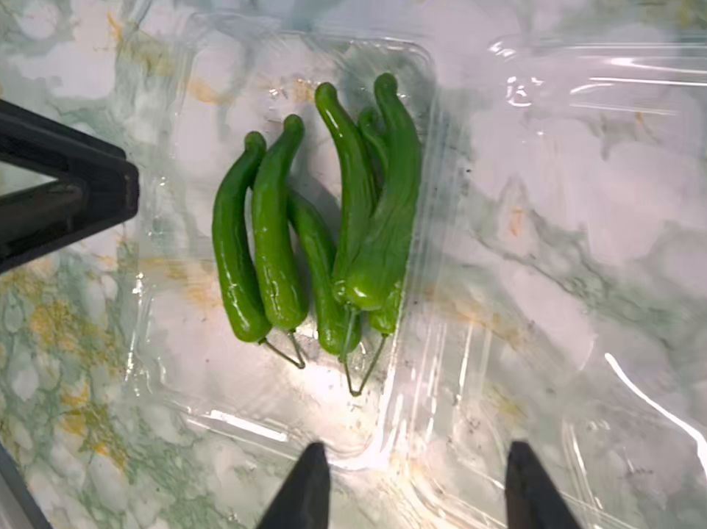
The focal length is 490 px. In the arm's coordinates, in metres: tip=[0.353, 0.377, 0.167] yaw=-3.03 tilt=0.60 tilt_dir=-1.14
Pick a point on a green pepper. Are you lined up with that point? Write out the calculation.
Green pepper: pixel (240, 293)
Spot straight below the gripper: (463, 337)
Offset right in the picture ≈ -0.110 m
Offset up in the picture ≈ 0.017 m
Picture right, in the arm's axes = (cos(yaw), sin(yaw)) = (cos(-3.03), sin(-3.03)) = (-0.994, -0.111)
Picture up, in the arm's axes = (-sin(yaw), cos(yaw)) = (0.111, -0.994)
Move = offset right × picture right + offset up × picture up = -0.110 × (-0.994, -0.111) + 0.017 × (0.111, -0.994) = (0.111, -0.005) m
Target = tip + move = (0.353, 0.377) + (0.111, -0.005) = (0.464, 0.372) m
Distance to move = √(0.111² + (-0.005)²) = 0.111 m
Lined up (within 0.02 m)? 0.111 ≥ 0.02, so no
